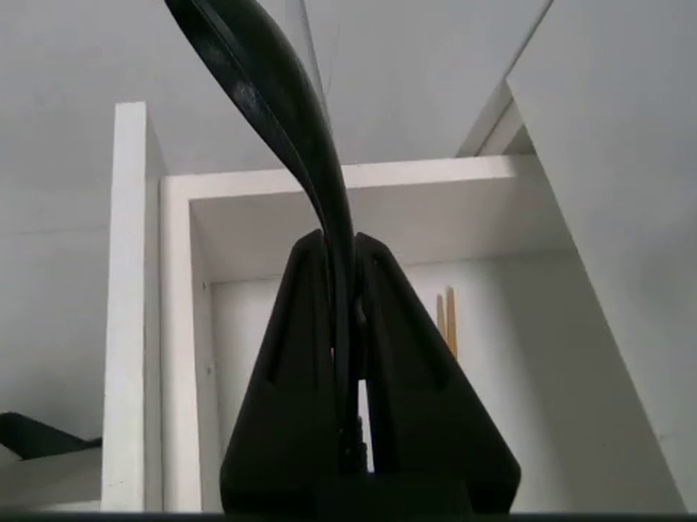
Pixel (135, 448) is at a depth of 18.8 cm.
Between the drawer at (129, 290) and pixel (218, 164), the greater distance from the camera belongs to pixel (218, 164).
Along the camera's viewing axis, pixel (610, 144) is 24.7 cm out.
